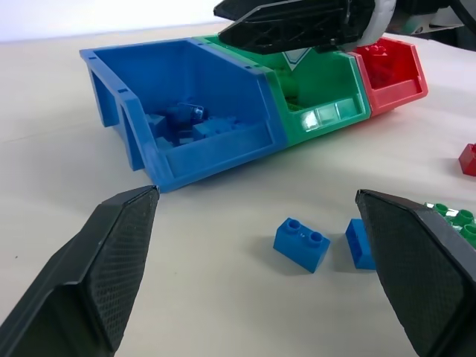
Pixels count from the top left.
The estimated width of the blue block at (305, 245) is 0.02 m.
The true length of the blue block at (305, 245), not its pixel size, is 0.03 m.
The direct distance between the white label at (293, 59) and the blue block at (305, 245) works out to 0.28 m.
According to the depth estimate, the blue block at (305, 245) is 0.18 m from the camera.
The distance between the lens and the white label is 0.37 m.
